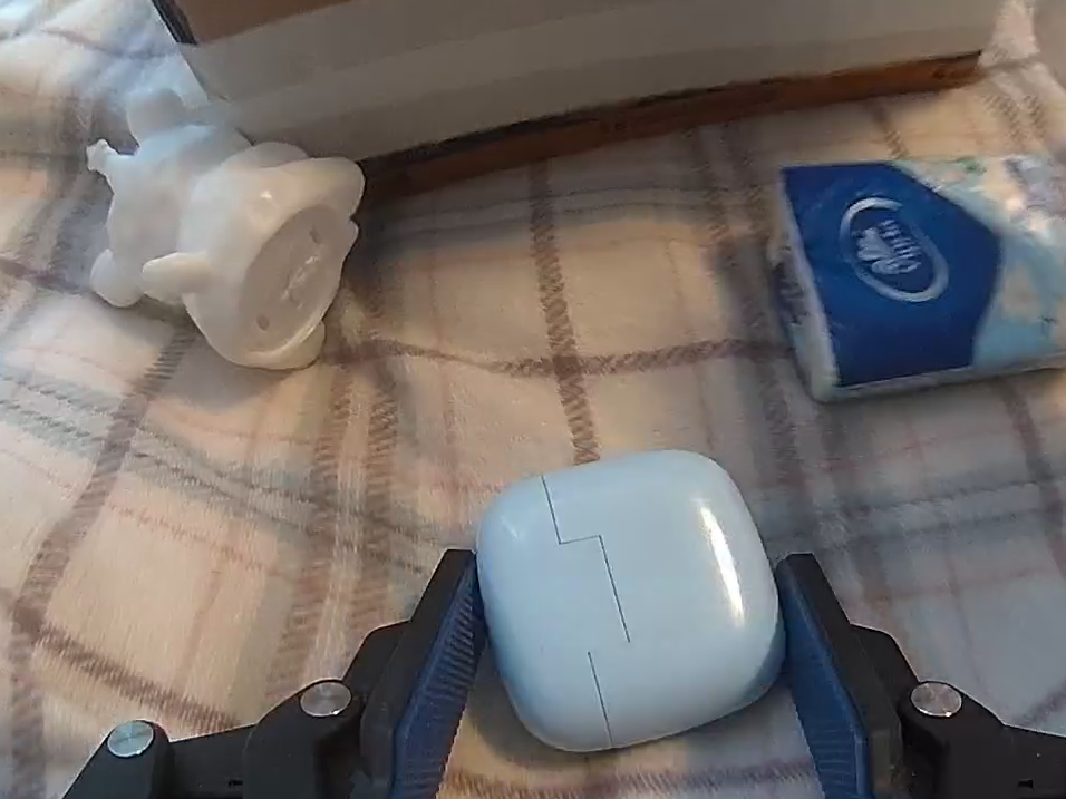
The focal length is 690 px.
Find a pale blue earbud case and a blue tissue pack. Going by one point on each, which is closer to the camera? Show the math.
Pale blue earbud case: at (629, 597), depth ≈ 10.2 cm
Blue tissue pack: at (922, 280), depth ≈ 13.2 cm
Compare the depths: 10.2 < 13.2
Closer to the camera: pale blue earbud case
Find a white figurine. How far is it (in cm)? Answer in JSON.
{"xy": [242, 257], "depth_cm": 11.5}
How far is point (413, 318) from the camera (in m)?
0.152
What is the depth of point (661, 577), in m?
0.104
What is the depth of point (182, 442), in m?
0.117
